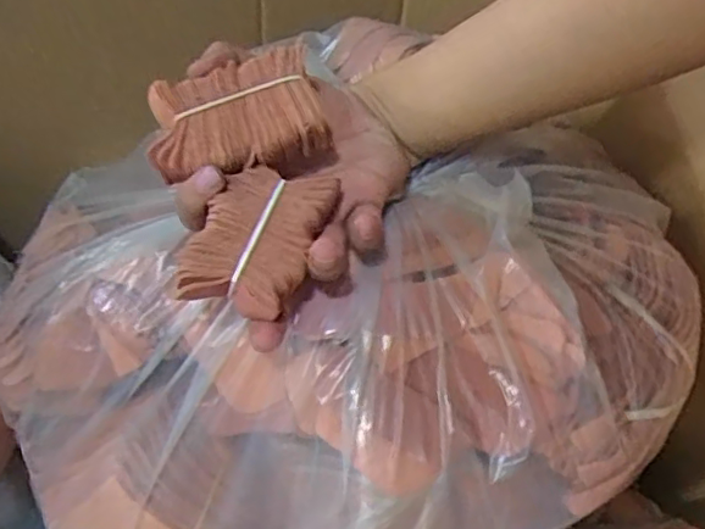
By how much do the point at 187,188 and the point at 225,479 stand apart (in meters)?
0.190

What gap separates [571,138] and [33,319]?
0.383 meters

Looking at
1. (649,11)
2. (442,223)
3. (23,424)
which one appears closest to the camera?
(649,11)

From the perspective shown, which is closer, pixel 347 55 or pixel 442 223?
pixel 442 223

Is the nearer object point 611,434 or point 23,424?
point 611,434

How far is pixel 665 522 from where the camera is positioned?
0.474 metres

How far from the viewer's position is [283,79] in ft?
1.128

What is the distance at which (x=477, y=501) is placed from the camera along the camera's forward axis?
1.142 ft

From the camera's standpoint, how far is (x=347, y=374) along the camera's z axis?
356mm

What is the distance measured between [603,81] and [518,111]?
45 mm

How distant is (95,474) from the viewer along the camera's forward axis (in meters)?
0.406

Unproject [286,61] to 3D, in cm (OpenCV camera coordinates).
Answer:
(-3.3, -10.2, 35.1)

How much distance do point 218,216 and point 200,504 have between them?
0.601ft

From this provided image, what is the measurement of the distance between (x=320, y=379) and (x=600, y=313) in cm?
15.1

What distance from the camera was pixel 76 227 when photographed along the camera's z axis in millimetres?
451

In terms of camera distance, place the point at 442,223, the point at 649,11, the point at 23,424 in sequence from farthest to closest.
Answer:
the point at 23,424 → the point at 442,223 → the point at 649,11

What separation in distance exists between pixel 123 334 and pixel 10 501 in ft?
1.071

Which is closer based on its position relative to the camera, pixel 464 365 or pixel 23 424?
pixel 464 365

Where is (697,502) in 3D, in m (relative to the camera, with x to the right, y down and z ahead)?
(0.295, 0.204, 0.601)

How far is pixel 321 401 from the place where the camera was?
0.361 meters

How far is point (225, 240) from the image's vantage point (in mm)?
319

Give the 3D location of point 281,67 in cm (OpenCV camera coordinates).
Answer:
(-3.6, -9.8, 35.1)

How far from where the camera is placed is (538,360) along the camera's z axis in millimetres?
351
